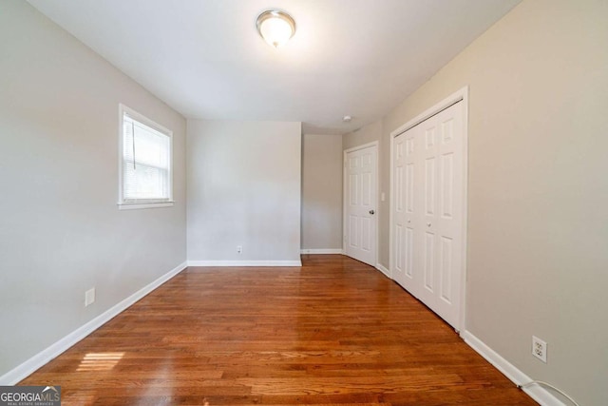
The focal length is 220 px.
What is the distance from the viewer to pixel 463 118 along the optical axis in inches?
71.4

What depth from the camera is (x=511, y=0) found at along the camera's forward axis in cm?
134

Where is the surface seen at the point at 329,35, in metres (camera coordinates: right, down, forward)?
(0.19, -1.28, 1.65)

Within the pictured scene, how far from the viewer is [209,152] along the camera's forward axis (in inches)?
141

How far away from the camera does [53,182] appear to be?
1.55 m

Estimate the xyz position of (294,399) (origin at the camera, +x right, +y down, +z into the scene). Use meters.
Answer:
(-0.06, 1.13, 1.24)

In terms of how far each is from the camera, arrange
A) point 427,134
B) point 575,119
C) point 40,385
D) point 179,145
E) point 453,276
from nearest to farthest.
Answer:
point 575,119, point 40,385, point 453,276, point 427,134, point 179,145

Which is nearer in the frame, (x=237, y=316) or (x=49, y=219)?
(x=49, y=219)

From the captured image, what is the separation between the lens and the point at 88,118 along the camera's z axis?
1819 mm

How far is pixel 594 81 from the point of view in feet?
3.38

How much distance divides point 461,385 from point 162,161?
3774mm

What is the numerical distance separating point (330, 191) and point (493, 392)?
11.6ft

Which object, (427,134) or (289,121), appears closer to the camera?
(427,134)

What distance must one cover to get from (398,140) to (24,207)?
3552 millimetres

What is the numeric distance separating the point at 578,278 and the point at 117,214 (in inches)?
134

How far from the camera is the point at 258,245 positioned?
367 cm

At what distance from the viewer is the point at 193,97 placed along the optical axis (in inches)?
108

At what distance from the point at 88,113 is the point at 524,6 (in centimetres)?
325

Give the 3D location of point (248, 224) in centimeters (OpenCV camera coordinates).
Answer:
(-94, 37, 365)

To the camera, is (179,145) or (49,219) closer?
(49,219)

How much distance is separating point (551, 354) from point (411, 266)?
4.70 ft

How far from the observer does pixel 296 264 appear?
12.2 feet

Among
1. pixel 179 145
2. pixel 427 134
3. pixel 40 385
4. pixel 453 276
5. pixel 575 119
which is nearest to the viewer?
pixel 575 119
